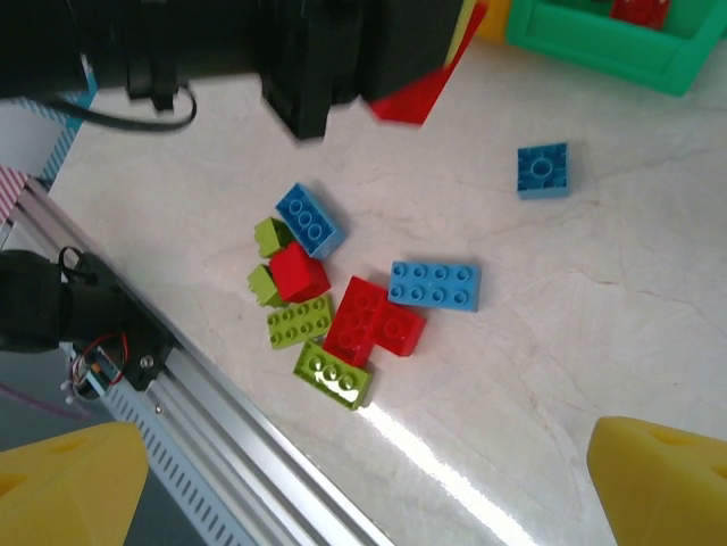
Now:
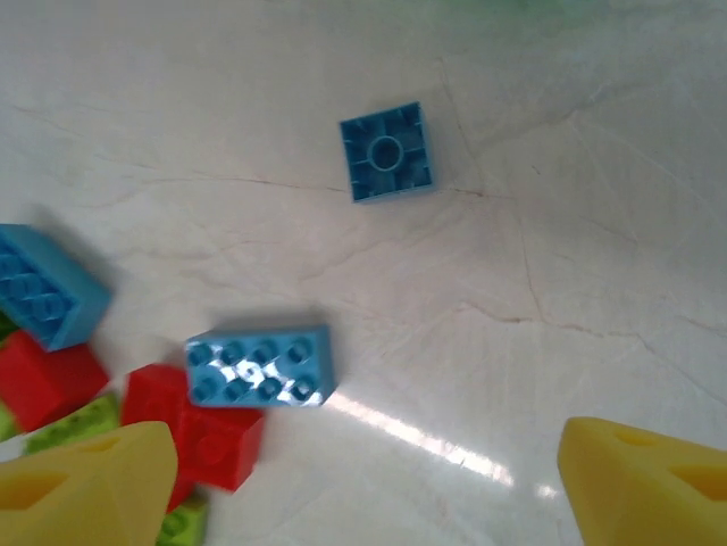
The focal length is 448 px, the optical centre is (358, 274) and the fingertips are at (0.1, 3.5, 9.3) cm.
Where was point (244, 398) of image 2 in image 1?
[422, 299]
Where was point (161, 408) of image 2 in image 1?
[367, 299]
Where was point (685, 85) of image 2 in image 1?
out of view
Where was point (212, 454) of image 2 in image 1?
[393, 332]
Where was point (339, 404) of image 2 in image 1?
[477, 322]
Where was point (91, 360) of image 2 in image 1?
[323, 272]
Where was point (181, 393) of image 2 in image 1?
[380, 293]
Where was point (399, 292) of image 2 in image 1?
[532, 256]
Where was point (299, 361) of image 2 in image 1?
[463, 279]
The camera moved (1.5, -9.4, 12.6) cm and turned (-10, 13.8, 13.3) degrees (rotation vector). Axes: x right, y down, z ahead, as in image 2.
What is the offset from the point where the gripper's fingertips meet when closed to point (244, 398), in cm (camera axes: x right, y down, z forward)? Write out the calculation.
Match in image 1: (422, 299)
Lens distortion: small
Corrected for the turn = (422, 299) rotated by (10, -13.8, -13.3) degrees = (309, 218)
Disparity in y = 218 - 398 = -180 px
Pixels from centre = 218 - 274 = -56 px
Depth = (focal length * move down - pixels from centre * move ahead) / disparity = (448 * (-9.4) - (-56) * 12.6) / (-180) = (-4211.2 - (-705.6)) / (-180) = -3505.6 / (-180) = 19.5 cm
Right of the camera = (x - centre x) * depth / focal length = (244 - 358) * 19.5 / 448 = -5.0 cm
Down from the camera = (y - centre y) * depth / focal length = (398 - 274) * 19.5 / 448 = 5.4 cm
From the fingertips = (right, down, depth) - fingertips = (-5.0, 5.4, 19.5) - (0.1, 3.5, 9.3) = (-5.1, 1.9, 10.2) cm
Between the fingers? no
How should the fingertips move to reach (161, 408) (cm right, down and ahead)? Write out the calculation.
Match in image 1: (367, 299)
Lens distortion: small
Corrected for the turn = (367, 299) rotated by (10, -13.8, -13.3) degrees = (254, 231)
Disparity in y = 231 - 408 = -177 px
Pixels from centre = 231 - 274 = -43 px
Depth = (focal length * move down - pixels from centre * move ahead) / disparity = (448 * (-9.4) - (-43) * 12.6) / (-177) = (-4211.2 - (-541.8)) / (-177) = -3669.4 / (-177) = 20.7 cm
Right of the camera = (x - centre x) * depth / focal length = (161 - 358) * 20.7 / 448 = -9.1 cm
Down from the camera = (y - centre y) * depth / focal length = (408 - 274) * 20.7 / 448 = 6.2 cm
From the fingertips = (right, down, depth) - fingertips = (-9.1, 6.2, 20.7) - (0.1, 3.5, 9.3) = (-9.2, 2.7, 11.4) cm
Between the fingers? no
